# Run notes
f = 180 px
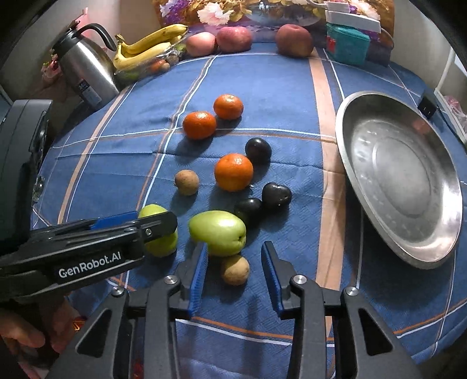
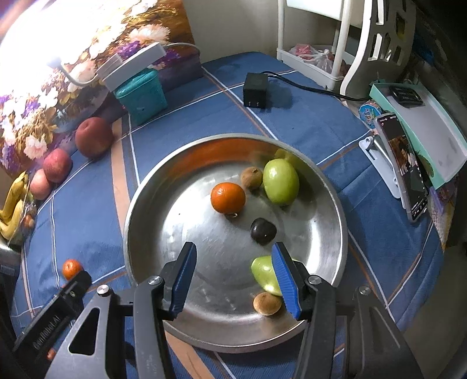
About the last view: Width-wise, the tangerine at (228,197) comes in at 37 millimeters.
